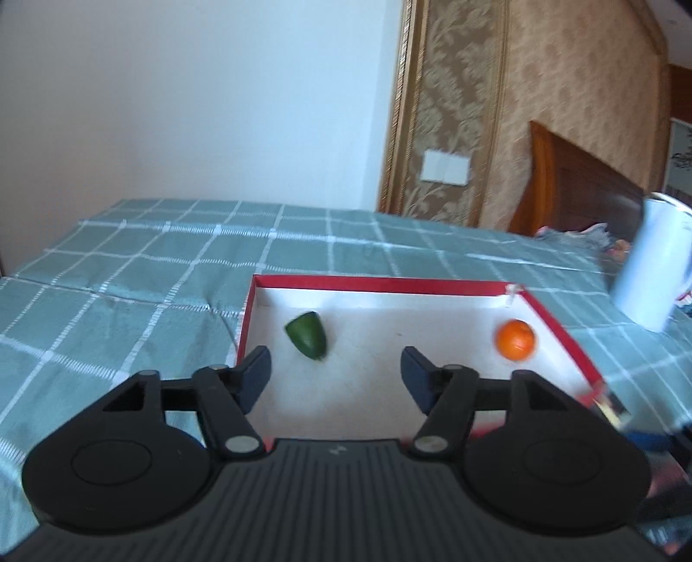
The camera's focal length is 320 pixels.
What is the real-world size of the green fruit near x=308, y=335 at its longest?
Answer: 41 millimetres.
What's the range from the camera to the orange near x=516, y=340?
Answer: 275 millimetres.
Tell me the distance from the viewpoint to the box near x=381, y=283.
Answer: 338 millimetres.
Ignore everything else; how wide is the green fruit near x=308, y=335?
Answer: 29 millimetres.
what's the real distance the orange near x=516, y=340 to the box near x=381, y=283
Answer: 153 millimetres.
